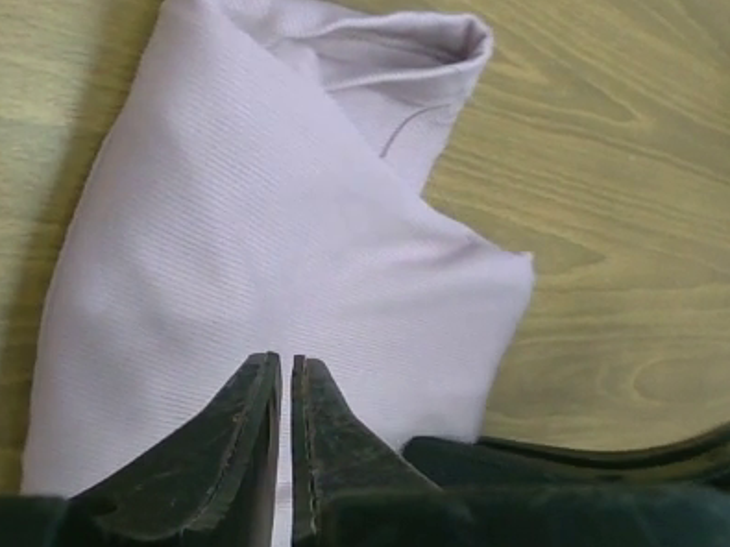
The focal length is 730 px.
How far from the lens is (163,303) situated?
0.198 m

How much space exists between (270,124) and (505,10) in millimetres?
140

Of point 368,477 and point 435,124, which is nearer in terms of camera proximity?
point 368,477

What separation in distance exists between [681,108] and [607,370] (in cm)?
14.8

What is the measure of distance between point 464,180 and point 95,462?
0.183 m

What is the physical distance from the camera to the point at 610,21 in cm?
35.1

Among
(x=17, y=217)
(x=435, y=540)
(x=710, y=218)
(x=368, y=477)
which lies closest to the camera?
(x=435, y=540)

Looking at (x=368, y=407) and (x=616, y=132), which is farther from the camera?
(x=616, y=132)

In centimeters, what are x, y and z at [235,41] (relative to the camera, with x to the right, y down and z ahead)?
(-3.6, -6.4, 20.0)

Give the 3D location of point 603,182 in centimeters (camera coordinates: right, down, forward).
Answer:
(11.8, -4.5, 37.0)

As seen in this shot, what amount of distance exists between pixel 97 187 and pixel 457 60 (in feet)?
0.433

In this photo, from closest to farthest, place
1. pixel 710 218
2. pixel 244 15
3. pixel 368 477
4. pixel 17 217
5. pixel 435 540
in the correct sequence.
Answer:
pixel 435 540
pixel 368 477
pixel 17 217
pixel 244 15
pixel 710 218

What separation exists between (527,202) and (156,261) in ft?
0.629

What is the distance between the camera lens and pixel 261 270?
0.714 ft

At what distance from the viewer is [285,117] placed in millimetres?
214

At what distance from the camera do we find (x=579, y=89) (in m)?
0.343

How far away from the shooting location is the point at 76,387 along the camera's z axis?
189 mm

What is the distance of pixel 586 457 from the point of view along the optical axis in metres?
0.269

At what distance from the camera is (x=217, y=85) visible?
0.198 metres

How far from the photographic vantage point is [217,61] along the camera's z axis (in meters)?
0.197

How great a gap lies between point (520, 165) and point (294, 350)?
145 mm

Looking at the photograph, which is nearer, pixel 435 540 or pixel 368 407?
pixel 435 540

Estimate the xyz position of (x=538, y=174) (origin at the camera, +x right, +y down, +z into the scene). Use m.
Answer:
(0.078, -0.045, 0.334)
